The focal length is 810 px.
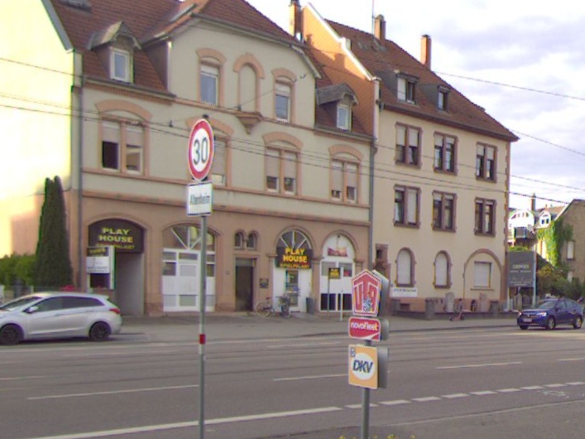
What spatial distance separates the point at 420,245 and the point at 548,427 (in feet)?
125

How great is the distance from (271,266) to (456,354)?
22.4m

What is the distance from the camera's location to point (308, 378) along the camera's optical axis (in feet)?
49.9

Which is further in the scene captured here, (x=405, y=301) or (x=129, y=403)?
(x=405, y=301)

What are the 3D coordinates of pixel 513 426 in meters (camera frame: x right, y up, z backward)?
(2.82, -2.55, -10.06)

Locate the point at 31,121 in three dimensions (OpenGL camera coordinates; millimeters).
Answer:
(-10566, 3768, -38277)

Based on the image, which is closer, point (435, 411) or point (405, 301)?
point (435, 411)

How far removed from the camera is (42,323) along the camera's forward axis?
87.8ft

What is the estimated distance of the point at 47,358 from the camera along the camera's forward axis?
18521 millimetres

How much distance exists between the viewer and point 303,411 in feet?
38.3

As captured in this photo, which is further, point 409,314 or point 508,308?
point 508,308

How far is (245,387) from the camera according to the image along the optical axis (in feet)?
46.1

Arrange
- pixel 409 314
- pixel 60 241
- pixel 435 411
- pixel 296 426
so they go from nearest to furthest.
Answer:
pixel 296 426 → pixel 435 411 → pixel 60 241 → pixel 409 314

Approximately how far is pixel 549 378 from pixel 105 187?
24663 mm

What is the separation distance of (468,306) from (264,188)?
44.2 ft

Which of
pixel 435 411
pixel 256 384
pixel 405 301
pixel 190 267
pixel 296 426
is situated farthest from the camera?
pixel 405 301

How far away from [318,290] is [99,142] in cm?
1226

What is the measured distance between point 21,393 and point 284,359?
22.1 ft

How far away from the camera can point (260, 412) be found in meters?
11.5

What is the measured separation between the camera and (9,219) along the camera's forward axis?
4009 cm

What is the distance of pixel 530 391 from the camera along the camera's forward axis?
45.0 ft

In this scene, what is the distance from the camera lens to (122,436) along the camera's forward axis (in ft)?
32.7

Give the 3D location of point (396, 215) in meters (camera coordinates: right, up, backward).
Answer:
(6.00, 0.27, -46.98)
